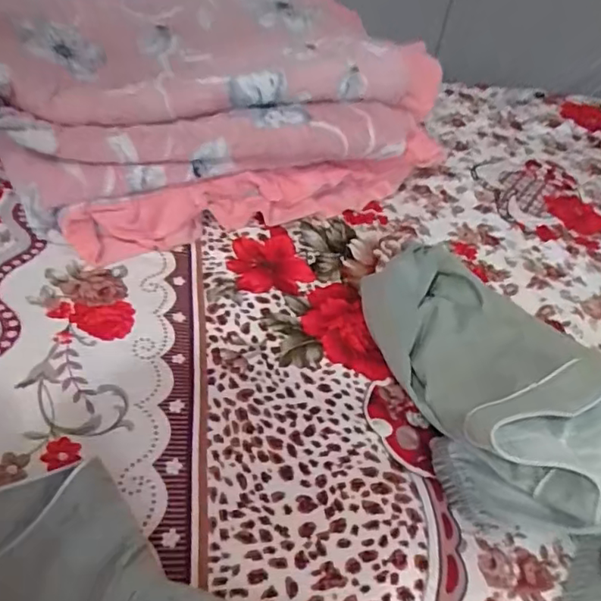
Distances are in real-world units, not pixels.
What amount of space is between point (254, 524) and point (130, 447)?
9.7 centimetres

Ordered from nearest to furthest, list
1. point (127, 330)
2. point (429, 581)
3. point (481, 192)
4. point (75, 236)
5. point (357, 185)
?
1. point (429, 581)
2. point (127, 330)
3. point (75, 236)
4. point (357, 185)
5. point (481, 192)

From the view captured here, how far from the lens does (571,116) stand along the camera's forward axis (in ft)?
2.973

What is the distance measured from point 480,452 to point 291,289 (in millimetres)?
223

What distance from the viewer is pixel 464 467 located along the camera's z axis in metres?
0.375

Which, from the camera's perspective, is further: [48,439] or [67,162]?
[67,162]

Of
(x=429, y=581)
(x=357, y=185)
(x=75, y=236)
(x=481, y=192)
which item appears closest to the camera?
(x=429, y=581)

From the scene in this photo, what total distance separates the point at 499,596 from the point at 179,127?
44.5 centimetres

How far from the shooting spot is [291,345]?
475mm

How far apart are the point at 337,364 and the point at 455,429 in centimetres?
11.5

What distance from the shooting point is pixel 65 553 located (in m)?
0.302

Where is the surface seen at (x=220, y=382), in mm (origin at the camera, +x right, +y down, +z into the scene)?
(-61, 62, 436)

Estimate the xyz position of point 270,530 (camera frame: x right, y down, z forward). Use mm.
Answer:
(-19, 142, 355)

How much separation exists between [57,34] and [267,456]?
17.32 inches

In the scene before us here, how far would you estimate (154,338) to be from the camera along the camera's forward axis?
0.457 meters

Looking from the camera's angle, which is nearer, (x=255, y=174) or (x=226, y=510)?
(x=226, y=510)

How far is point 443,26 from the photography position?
1.142 metres

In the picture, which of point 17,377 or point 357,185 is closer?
point 17,377

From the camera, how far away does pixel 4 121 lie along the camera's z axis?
0.459 metres

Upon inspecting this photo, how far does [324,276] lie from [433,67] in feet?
0.862

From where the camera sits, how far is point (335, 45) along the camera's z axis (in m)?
0.601

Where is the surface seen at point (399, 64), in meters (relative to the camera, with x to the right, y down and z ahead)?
(0.100, -0.241, 0.587)

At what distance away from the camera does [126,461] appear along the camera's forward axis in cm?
37.2
